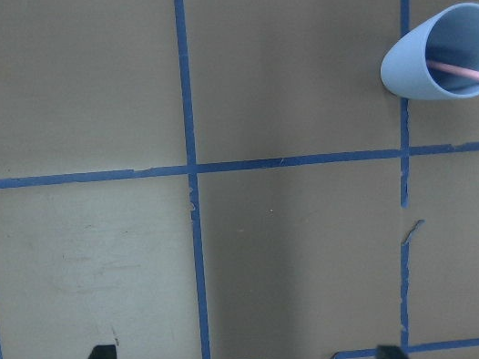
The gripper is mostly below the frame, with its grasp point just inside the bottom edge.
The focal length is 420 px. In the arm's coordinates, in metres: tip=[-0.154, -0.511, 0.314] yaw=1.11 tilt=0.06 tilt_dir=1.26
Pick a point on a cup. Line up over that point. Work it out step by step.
Cup: at (444, 52)
Spot straight below the gripper: (207, 225)
Offset right in the image ≈ 0.244 m
Offset up in the image ≈ 0.179 m
Image right, in the arm's axes = (cos(yaw), sin(yaw)) = (cos(1.11), sin(1.11)) = (0.445, 0.896)
Image up, in the arm's axes = (-sin(yaw), cos(yaw)) = (-0.896, 0.445)
Move = offset right · image right + offset up · image up = 0.244 · (0.445, 0.896) + 0.179 · (-0.896, 0.445) = (-0.052, 0.298) m
New position = tip + move = (-0.154, -0.511) + (-0.052, 0.298) = (-0.206, -0.213) m
Length of the move = √((-0.052)² + 0.298²) = 0.303 m
Lined up before the move (within 0.02 m)? 0.303 ≥ 0.02, so no
